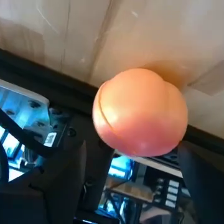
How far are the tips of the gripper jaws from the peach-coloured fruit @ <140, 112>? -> 2.5 cm
